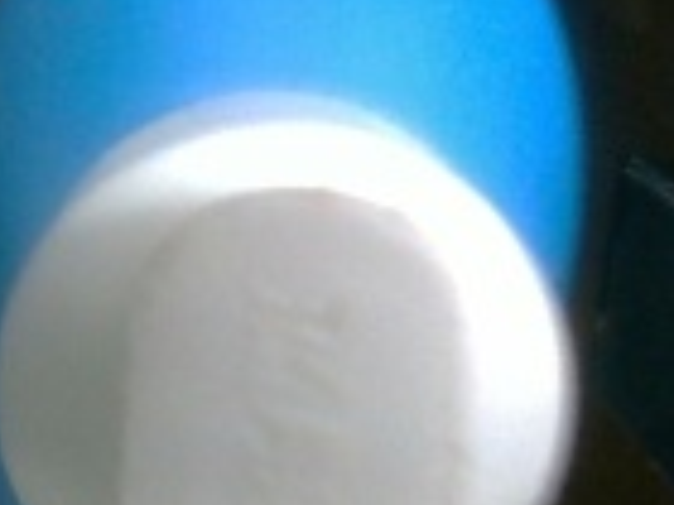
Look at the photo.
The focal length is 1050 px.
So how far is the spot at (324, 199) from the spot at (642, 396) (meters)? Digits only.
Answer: 0.043
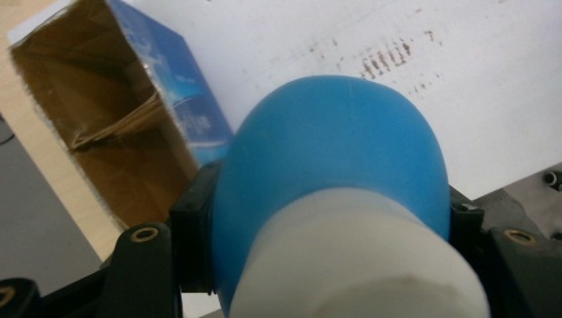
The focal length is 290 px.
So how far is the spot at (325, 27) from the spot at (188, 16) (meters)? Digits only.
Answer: 0.181
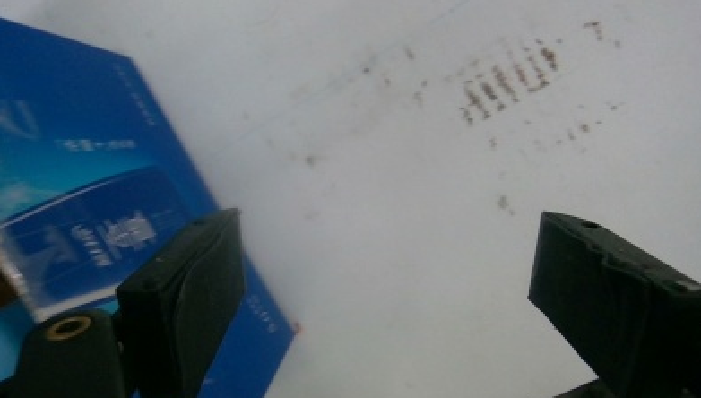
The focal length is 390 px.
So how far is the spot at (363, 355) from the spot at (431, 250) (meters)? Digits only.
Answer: 0.104
